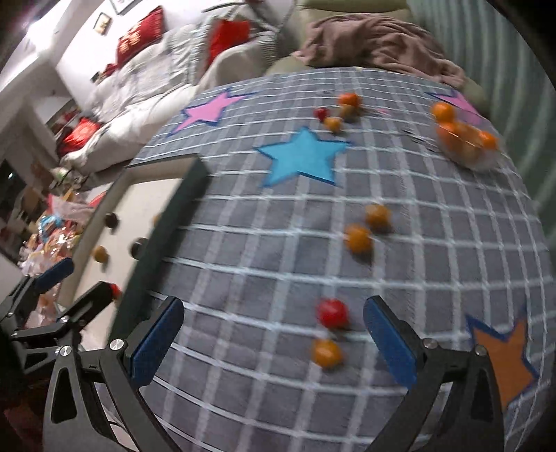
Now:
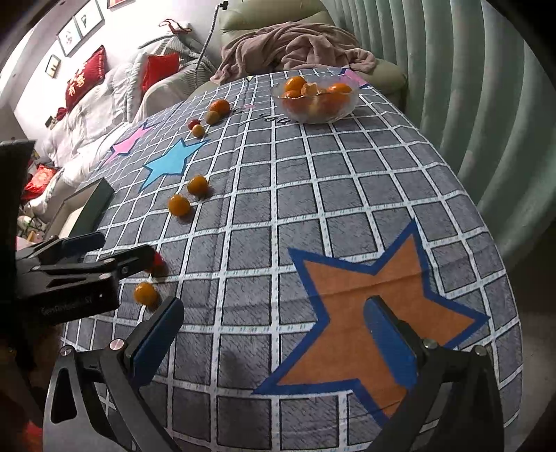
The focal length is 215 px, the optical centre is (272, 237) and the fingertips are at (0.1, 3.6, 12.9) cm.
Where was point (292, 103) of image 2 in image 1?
[450, 139]
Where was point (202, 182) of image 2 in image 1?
[383, 213]
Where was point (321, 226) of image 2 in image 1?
[486, 297]
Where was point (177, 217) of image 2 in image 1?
[353, 253]
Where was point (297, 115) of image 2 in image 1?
[451, 153]
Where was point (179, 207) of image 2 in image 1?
[363, 243]
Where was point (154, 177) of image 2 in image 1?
[285, 172]
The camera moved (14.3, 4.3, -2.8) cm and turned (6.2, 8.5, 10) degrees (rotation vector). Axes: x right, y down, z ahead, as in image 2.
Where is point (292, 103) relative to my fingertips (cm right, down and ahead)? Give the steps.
Same point in image 1: (450, 139)
Lens distortion: too large to triangulate
Estimated depth ≈ 22.9 cm
Right of the camera ≈ 2.5 cm
Down from the camera ≈ -16.8 cm
From the fingertips = (right, down, depth) - fingertips = (2.5, -16.8, 22.9) - (0.1, 3.6, 12.9) = (2.4, -20.4, 10.0) cm
If I closed now, would that point be between the fingertips? no
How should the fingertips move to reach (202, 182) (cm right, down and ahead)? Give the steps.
Same point in image 1: (383, 213)
Lens distortion: too large to triangulate
Estimated depth ≈ 20.9 cm
Right of the camera ≈ -7.3 cm
Down from the camera ≈ -5.8 cm
From the fingertips = (right, down, depth) - fingertips = (-7.3, -5.8, 20.9) - (0.1, 3.6, 12.9) = (-7.4, -9.4, 8.0) cm
If I closed now, would that point be between the fingertips? no
